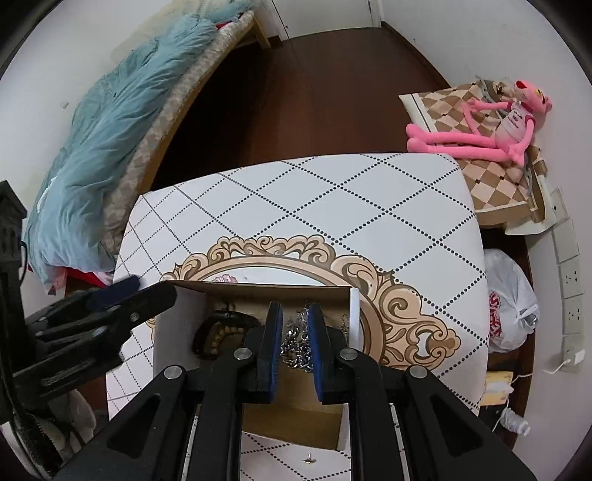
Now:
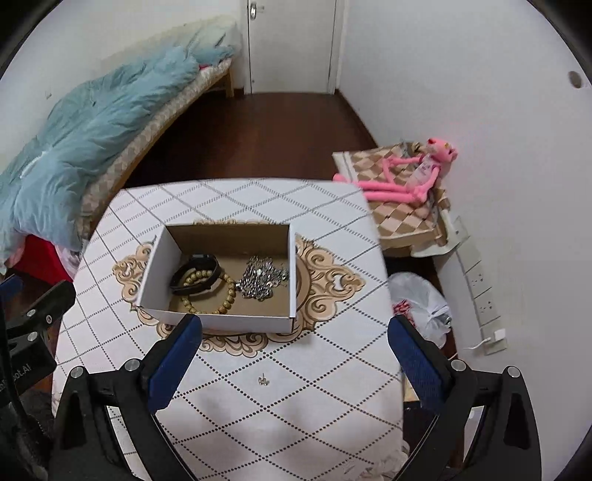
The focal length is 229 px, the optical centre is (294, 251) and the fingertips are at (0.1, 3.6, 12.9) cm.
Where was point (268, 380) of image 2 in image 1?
[315, 459]
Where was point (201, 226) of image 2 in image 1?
[220, 282]
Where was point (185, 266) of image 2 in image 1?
[209, 320]
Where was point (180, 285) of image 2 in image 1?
[207, 343]
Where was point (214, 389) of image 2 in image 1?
[254, 458]
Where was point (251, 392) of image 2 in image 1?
[296, 466]
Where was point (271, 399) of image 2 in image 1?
[316, 474]
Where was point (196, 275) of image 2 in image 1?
[225, 330]
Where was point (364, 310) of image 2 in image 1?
[451, 385]
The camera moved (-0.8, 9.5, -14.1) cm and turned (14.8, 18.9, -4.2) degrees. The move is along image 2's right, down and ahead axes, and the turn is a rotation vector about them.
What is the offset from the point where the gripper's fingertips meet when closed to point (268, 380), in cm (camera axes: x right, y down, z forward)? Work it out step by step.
Same point in image 1: (315, 459)
Lens distortion: too large to triangulate
Depth ≈ 23.8 cm
Right of the camera ≈ -3.1 cm
Down from the camera ≈ 15.2 cm
From the fingertips = (right, down, depth) − fingertips = (-3.1, 15.2, 23.8) − (0.1, 3.6, 12.9) = (-3.2, 11.6, 10.9) cm
Between the fingers? no
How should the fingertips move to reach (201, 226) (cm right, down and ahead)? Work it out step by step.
Same point in image 1: (220, 282)
Lens distortion: small
Without the rotation = (220, 282) rotated by (-14.8, -18.9, 4.2) degrees = (106, 349)
Parallax in y = 349 − 226 = 123 px
Pixels from centre = 349 − 251 = 98 px
Depth = (focal length × move down − pixels from centre × move ahead) ÷ parallax = (229 × 9.5 − 98 × (-14.1)) ÷ 123 = (2175.5 − (-1381.8)) ÷ 123 = 3557.3 ÷ 123 = 28.9 cm
Right of the camera ≈ -12.5 cm
Down from the camera ≈ -3.3 cm
From the fingertips = (right, down, depth) − fingertips = (-12.5, -3.3, 28.9) − (0.1, 3.6, 12.9) = (-12.6, -6.9, 16.0) cm
Between the fingers? no
